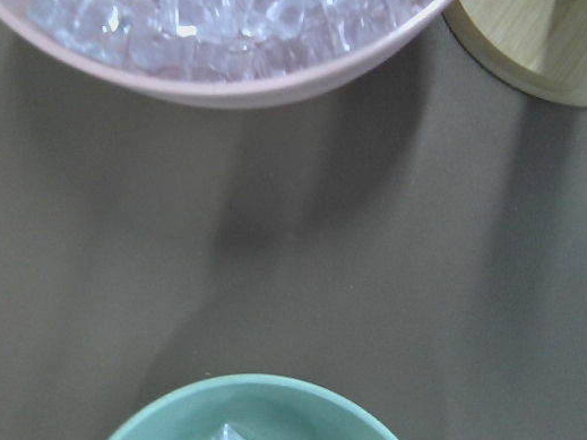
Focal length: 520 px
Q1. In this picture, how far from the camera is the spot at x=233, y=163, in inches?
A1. 9.9 in

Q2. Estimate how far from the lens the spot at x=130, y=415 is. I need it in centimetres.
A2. 24.2 cm

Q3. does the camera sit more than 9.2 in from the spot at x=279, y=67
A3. nope

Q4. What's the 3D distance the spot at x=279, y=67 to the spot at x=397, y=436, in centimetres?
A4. 16.7 cm

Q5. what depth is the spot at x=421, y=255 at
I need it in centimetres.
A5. 24.2 cm

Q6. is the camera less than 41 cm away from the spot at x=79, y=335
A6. yep

